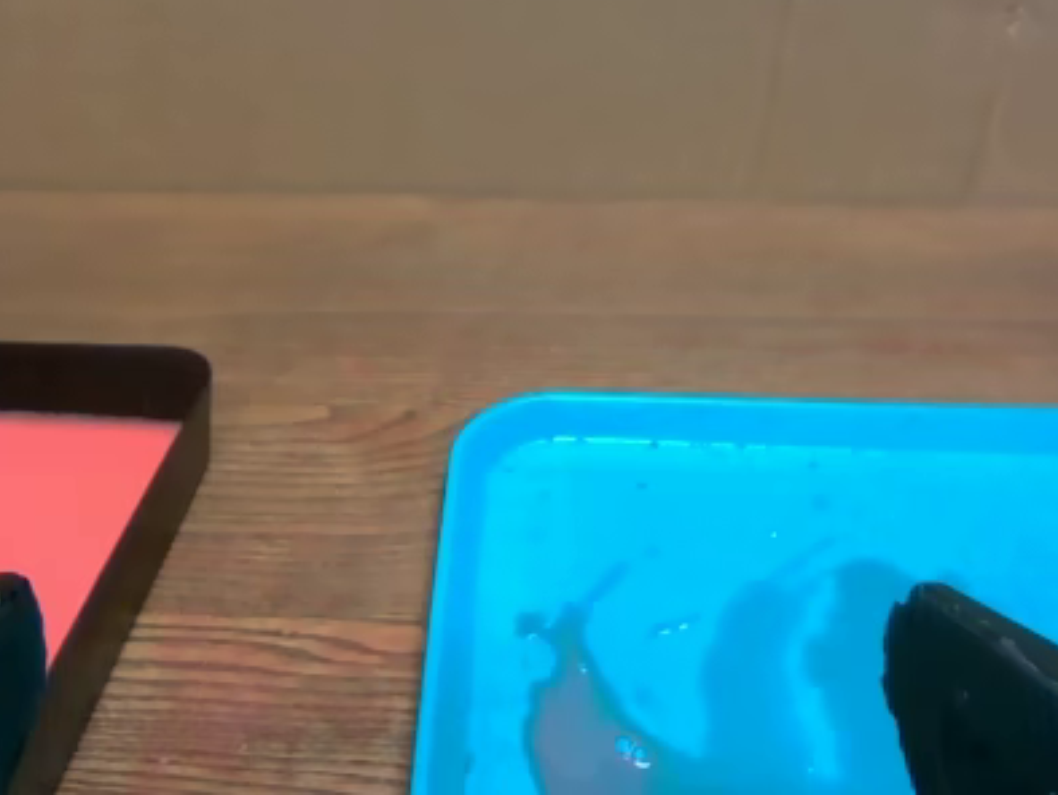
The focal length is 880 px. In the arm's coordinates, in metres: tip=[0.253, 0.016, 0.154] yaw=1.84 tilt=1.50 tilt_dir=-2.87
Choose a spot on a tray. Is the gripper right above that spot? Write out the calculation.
Tray: at (688, 538)
Going straight down, the gripper lands: below the image
Error right in the image ≈ 0.085 m
Error up in the image ≈ 0.175 m
Image right, in the arm's axes = (cos(yaw), sin(yaw)) = (cos(1.84), sin(1.84)) = (-0.266, 0.964)
Image up, in the arm's axes = (-sin(yaw), cos(yaw)) = (-0.964, -0.266)
Move = error right × image right + error up × image up = 0.085 × (-0.266, 0.964) + 0.175 × (-0.964, -0.266) = (-0.191, 0.035) m
New position = tip + move = (0.253, 0.016) + (-0.191, 0.035) = (0.062, 0.051) m
Length of the move = √((-0.191)² + 0.035²) = 0.194 m
Lined up (within 0.02 m)? 0.194 ≥ 0.02, so no
